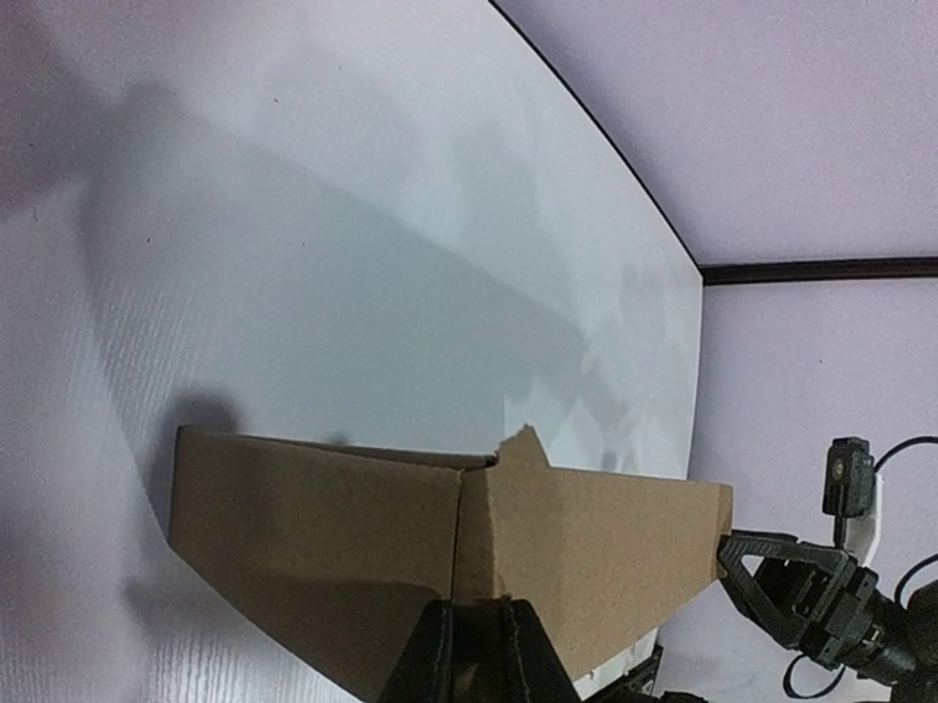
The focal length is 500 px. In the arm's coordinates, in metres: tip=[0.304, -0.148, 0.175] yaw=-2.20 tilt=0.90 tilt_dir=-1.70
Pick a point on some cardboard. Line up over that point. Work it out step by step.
Cardboard: pixel (330, 542)
Where the gripper would land: (195, 467)
Gap right in the image ≈ -0.008 m (measured parallel to the ground, though from here the point appears right of the landing spot)
Gap up in the image ≈ 0.009 m (measured parallel to the ground, though from here the point appears below the landing spot)
Image right, in the arm's axes = (cos(yaw), sin(yaw)) = (cos(-2.20), sin(-2.20)) = (-0.589, -0.808)
Image up, in the arm's axes = (-sin(yaw), cos(yaw)) = (0.808, -0.589)
Move = gap right × image right + gap up × image up = -0.008 × (-0.589, -0.808) + 0.009 × (0.808, -0.589) = (0.012, 0.001) m
Target = tip + move = (0.304, -0.148) + (0.012, 0.001) = (0.316, -0.147) m
Distance to move = √(0.012² + 0.001²) = 0.012 m
Lined up before the move (within 0.02 m)? 0.012 < 0.02, so yes
